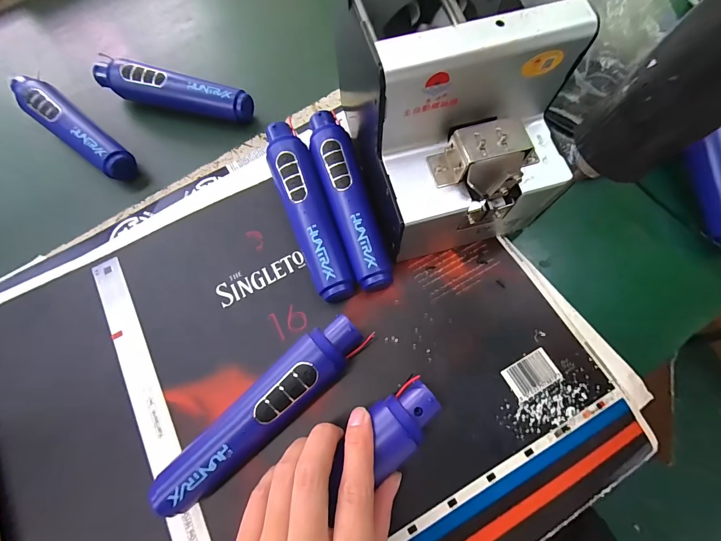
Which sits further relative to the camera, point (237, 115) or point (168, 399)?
point (237, 115)

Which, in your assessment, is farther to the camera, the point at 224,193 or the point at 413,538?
the point at 224,193

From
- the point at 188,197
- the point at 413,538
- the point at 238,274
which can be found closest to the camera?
the point at 413,538

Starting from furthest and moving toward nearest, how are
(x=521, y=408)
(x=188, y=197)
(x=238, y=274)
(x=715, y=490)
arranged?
(x=715, y=490) → (x=188, y=197) → (x=238, y=274) → (x=521, y=408)

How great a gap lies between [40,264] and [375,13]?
1.194ft

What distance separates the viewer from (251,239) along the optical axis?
30.5cm

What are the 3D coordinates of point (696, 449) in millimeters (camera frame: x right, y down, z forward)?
(793, 423, 782)

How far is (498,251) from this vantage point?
291 millimetres

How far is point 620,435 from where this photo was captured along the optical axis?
0.800ft

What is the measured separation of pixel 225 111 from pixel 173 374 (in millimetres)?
258

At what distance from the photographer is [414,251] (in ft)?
0.972

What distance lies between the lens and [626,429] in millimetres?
245

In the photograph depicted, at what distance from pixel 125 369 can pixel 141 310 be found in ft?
0.164

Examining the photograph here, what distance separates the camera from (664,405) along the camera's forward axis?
0.682 meters

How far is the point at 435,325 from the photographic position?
0.898 ft

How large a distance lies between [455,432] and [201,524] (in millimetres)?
194

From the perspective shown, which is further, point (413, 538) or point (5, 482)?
point (5, 482)

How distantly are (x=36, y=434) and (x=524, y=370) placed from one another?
388 mm

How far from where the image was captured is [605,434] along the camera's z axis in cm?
24.3

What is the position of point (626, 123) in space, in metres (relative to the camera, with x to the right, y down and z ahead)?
(0.097, -0.054, 0.121)

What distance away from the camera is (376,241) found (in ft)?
0.879

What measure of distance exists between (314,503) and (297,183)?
8.95 inches

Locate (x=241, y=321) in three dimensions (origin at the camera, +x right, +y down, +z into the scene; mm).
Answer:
(-103, 44, 286)
